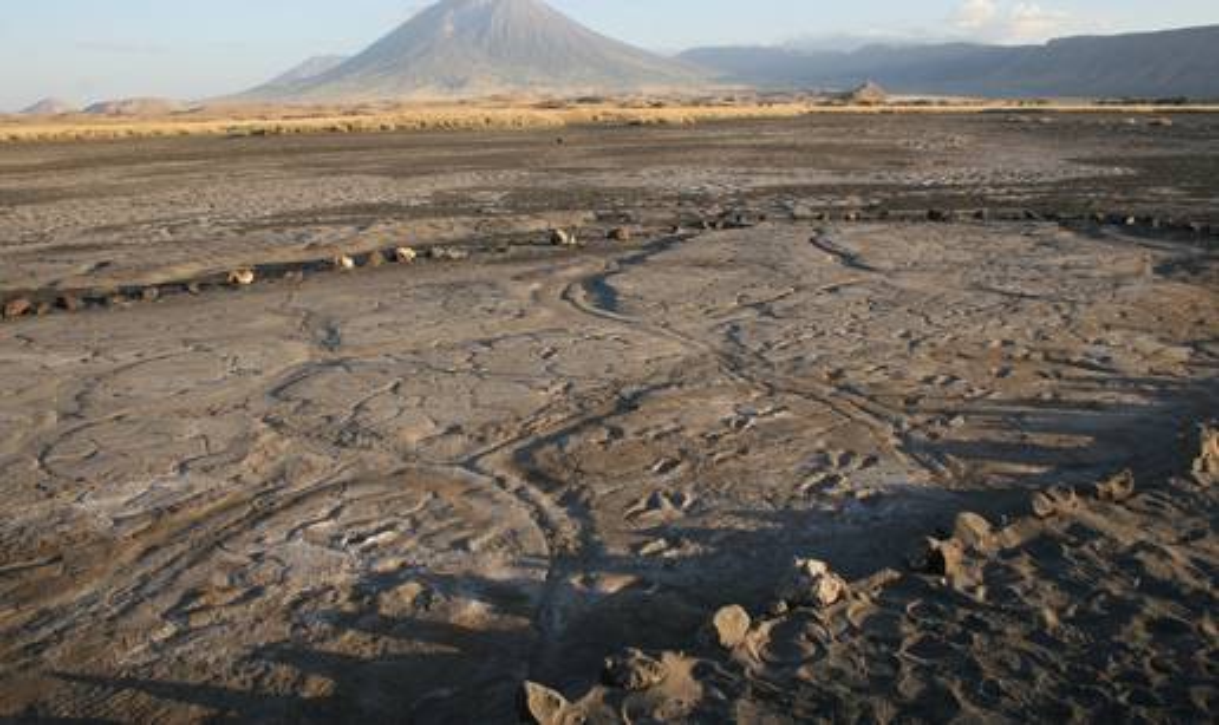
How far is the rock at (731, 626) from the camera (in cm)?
382.3
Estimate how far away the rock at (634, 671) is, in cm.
356.6
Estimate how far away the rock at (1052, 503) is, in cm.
485.4
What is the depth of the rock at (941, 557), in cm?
430.5
